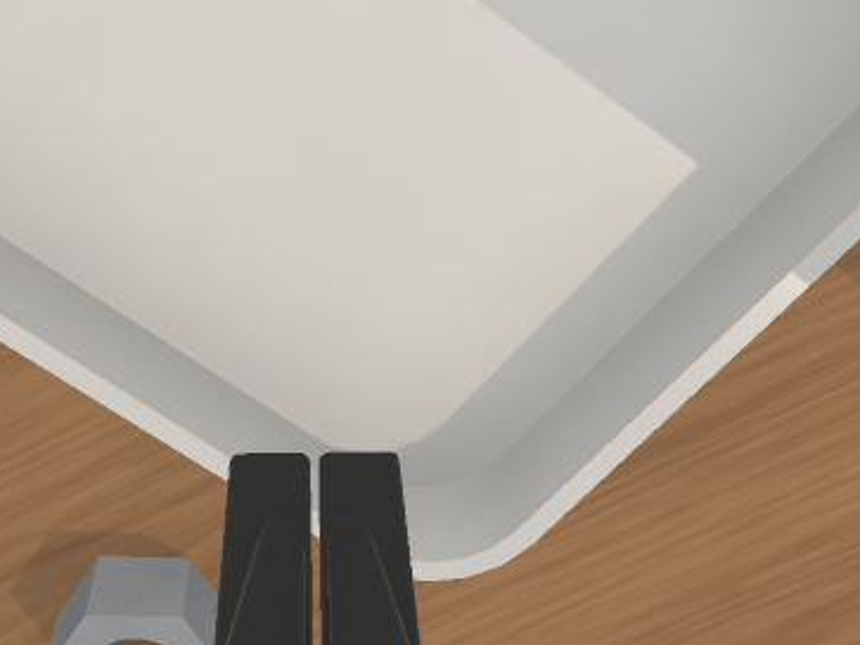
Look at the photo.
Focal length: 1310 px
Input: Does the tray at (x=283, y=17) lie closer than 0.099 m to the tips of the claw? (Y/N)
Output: N.
